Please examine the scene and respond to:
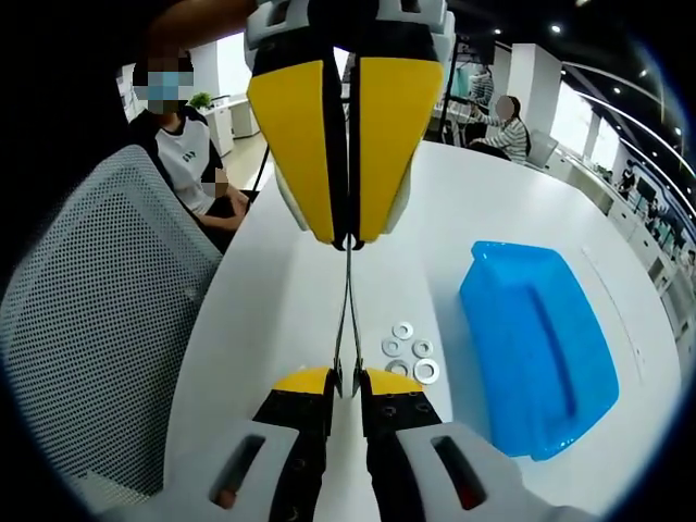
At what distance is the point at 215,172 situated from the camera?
656 millimetres

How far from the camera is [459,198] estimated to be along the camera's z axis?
0.326m

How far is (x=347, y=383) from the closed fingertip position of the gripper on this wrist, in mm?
21

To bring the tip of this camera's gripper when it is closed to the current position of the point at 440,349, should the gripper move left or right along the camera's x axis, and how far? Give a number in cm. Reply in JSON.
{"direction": "right", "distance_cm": 6.5}

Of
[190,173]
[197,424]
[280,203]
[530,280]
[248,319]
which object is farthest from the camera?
[190,173]

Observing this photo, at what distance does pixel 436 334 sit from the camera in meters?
0.165

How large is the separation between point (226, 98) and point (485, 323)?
4.733 meters

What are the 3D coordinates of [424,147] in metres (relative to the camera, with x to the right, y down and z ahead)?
(0.196, -0.310, 0.521)

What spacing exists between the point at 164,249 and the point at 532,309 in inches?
14.22

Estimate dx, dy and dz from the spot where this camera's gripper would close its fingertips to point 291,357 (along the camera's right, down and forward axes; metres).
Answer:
(-0.045, 0.003, 0.024)

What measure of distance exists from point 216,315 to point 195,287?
52 mm

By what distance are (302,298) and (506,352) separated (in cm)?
15.8

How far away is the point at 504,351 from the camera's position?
116mm

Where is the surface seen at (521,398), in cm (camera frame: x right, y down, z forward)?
(9.8, 7.6, 8.7)

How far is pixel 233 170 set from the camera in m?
2.213

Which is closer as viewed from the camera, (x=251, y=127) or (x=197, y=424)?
(x=197, y=424)

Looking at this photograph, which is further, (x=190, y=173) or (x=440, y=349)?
(x=190, y=173)

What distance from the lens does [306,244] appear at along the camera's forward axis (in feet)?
0.765

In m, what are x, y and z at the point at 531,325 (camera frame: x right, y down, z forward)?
(0.174, 0.057, 0.164)

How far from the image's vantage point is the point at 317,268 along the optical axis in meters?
0.210

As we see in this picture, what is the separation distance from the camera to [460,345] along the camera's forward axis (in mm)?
158

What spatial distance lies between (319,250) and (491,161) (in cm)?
60.4

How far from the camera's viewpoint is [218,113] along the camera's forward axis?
2.187 m

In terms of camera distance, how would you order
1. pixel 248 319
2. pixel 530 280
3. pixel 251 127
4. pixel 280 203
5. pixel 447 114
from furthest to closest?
1. pixel 251 127
2. pixel 447 114
3. pixel 280 203
4. pixel 530 280
5. pixel 248 319

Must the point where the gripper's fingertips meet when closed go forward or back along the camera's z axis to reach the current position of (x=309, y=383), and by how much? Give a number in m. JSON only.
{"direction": "back", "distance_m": 0.038}

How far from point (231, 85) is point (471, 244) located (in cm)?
483.7

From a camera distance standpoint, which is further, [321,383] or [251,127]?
[251,127]
